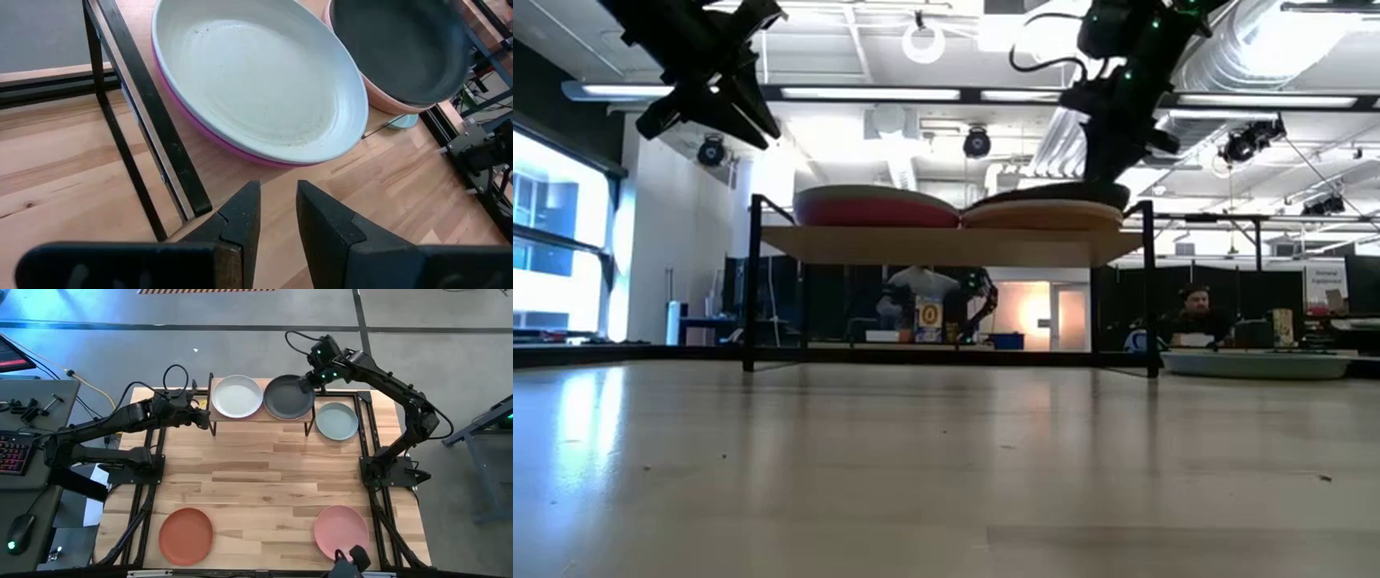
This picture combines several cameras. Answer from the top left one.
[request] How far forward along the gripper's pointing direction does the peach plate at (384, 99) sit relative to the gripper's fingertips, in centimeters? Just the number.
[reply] 20.1
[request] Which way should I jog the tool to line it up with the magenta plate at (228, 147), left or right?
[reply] left
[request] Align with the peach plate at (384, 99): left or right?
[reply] right
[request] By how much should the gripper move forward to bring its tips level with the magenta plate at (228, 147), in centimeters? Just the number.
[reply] 7.0
